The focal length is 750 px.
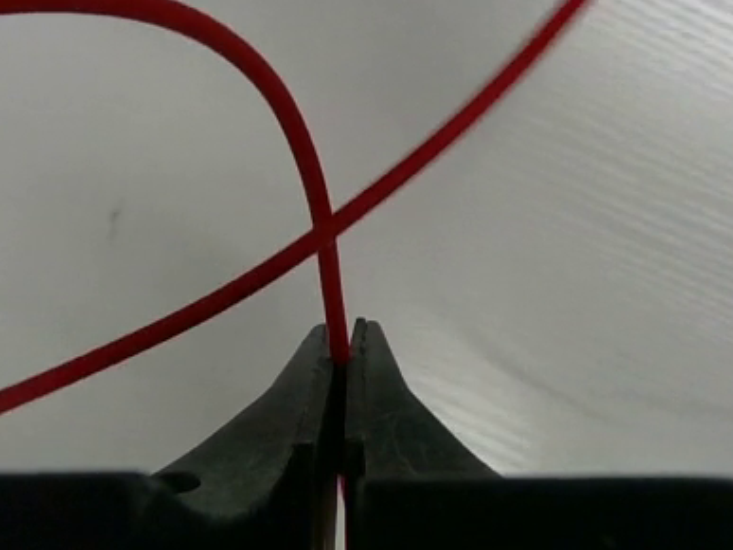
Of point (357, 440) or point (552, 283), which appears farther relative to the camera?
point (552, 283)

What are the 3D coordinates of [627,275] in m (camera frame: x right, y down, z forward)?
(0.082, 0.000, 0.233)

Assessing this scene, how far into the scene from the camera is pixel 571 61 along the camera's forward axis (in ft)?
0.728

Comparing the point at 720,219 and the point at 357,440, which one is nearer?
the point at 357,440

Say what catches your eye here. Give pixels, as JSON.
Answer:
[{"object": "thin red cable", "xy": [277, 103]}]

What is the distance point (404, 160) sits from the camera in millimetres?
232

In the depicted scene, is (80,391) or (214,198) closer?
(214,198)

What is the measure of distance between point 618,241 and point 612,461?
73 millimetres

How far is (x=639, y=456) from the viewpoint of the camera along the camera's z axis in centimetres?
24.6

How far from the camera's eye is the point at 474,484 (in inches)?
1.33

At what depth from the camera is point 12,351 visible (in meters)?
0.271

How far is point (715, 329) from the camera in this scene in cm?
23.3

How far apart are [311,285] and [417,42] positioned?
0.085 m

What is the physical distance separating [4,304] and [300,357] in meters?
0.189

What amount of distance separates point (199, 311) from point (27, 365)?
72mm

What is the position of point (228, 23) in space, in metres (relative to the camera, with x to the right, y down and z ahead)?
(-0.044, -0.080, 0.234)

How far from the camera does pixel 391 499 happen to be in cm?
3.3

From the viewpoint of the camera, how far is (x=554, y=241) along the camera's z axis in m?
0.234
